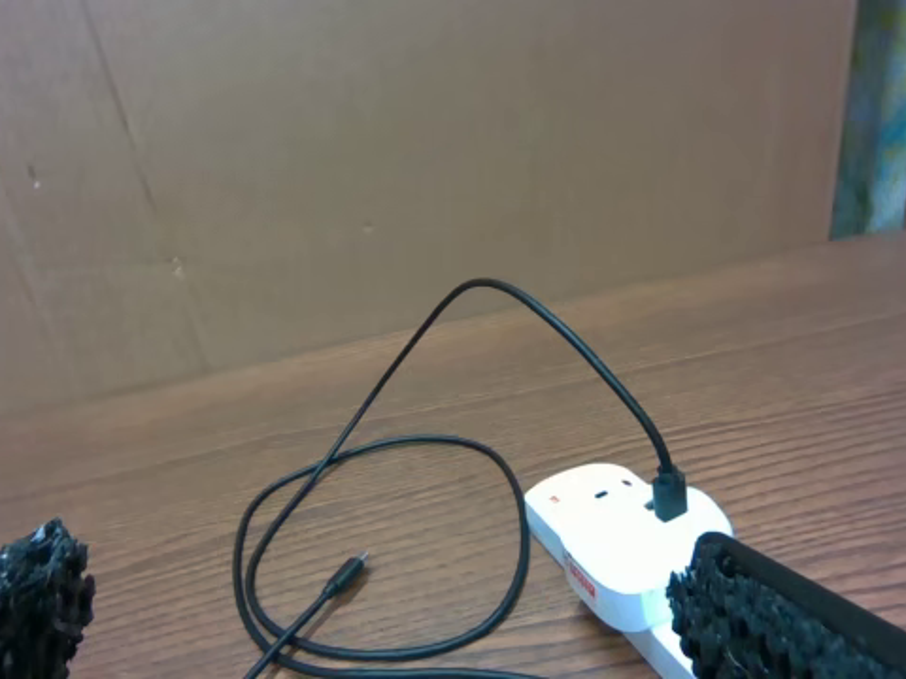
[request] In the camera view, is neither 'the gripper is left of the black plug @ (667, 495)' nor 'the black plug @ (667, 495) is right of the gripper' false?
[reply] yes
[request] Would the test x > width / 2 evaluate to true for the black plug @ (667, 495)?
[reply] yes
